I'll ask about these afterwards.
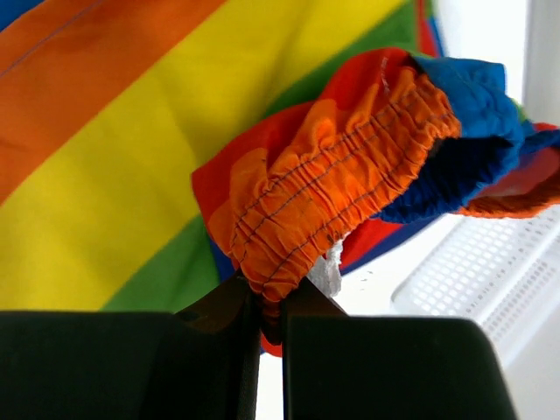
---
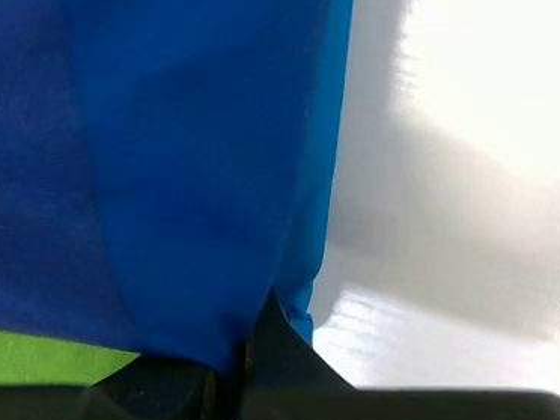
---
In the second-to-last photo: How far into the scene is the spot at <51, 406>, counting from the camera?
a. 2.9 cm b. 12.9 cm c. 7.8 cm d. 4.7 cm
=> a
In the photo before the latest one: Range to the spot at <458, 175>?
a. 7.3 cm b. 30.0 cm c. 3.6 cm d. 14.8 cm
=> d
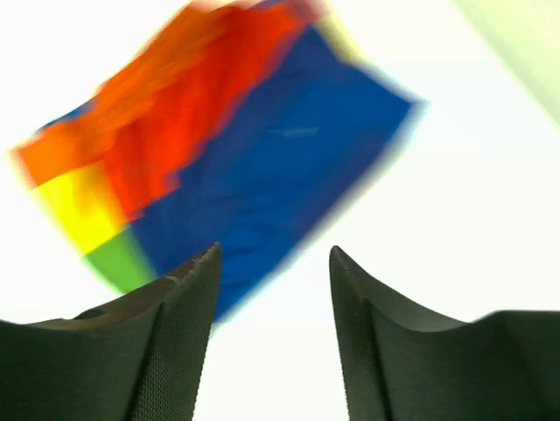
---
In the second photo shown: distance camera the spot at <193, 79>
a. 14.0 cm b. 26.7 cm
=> a
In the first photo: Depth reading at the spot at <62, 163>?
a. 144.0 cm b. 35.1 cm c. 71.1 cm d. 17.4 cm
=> d
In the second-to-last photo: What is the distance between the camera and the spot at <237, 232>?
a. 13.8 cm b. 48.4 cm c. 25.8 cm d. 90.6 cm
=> a
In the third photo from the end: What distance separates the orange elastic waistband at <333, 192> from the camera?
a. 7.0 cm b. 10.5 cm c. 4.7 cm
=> b
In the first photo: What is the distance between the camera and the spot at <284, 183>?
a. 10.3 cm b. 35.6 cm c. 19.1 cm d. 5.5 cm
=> a
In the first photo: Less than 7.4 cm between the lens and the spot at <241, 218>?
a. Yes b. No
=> b
